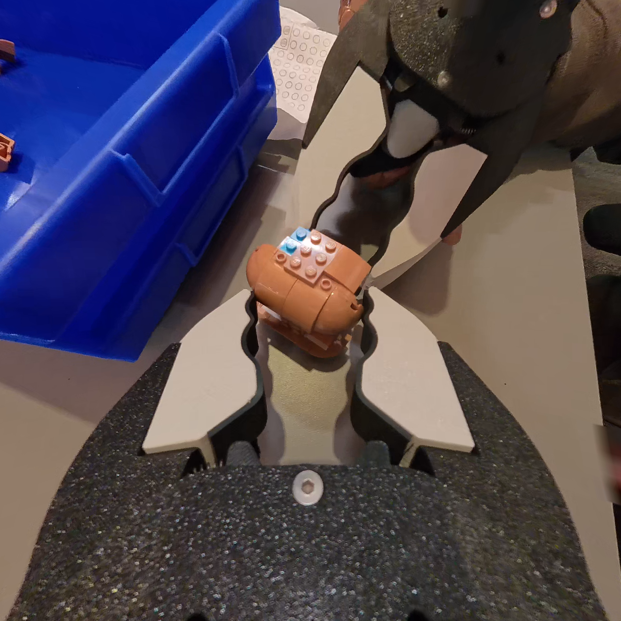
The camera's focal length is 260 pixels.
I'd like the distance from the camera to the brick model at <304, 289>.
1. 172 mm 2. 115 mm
2
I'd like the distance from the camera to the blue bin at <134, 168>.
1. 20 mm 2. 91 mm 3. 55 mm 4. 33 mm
2
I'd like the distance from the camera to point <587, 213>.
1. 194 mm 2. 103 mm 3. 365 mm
3
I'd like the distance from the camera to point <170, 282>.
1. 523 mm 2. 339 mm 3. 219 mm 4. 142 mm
4
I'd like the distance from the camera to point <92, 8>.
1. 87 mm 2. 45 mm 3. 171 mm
3
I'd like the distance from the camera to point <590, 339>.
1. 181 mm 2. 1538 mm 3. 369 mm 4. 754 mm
1
